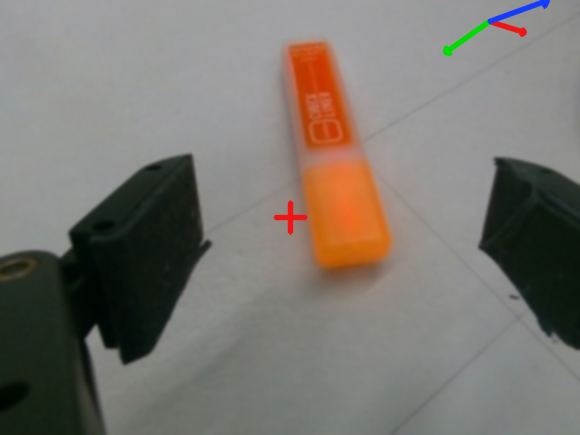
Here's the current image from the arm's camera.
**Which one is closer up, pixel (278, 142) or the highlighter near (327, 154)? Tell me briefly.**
The highlighter near (327, 154) is closer to the camera.

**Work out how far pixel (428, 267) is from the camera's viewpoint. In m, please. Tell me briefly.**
Looks like 0.142 m.

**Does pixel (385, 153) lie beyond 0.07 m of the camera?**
yes

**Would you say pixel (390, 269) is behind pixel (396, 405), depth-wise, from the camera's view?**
yes

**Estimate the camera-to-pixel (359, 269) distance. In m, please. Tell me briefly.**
I'd say 0.143 m.

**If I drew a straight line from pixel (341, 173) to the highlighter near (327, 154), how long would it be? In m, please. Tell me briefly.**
Roughly 0.010 m.

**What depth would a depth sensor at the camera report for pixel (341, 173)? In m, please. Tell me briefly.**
Somewhere near 0.142 m.

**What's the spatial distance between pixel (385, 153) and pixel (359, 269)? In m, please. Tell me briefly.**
Roughly 0.055 m.

